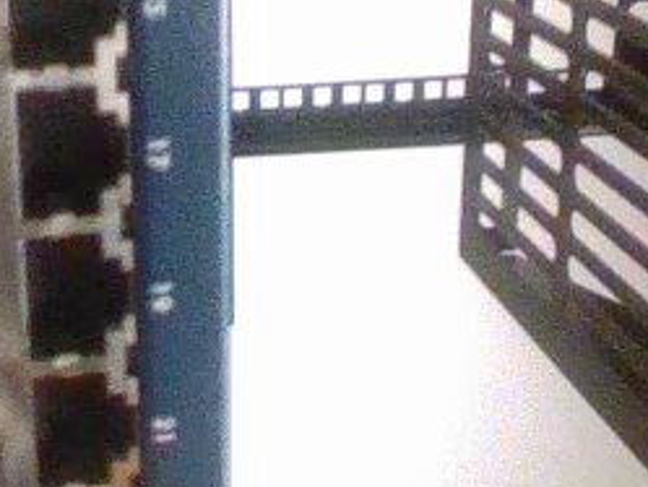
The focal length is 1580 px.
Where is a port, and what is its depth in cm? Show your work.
Location: (74, 144)
Edges: (70, 92), (76, 212)
Span in the image = √((76 - 70)² + (212 - 92)²) = 120 px
Real span ≈ 1.1 cm
Distance from the camera = focal length · real span / span in the image = 1580 · 1.1 / 120 = 14.5 cm
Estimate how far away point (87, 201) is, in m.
0.147
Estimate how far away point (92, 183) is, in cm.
14.7
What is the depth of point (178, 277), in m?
0.151
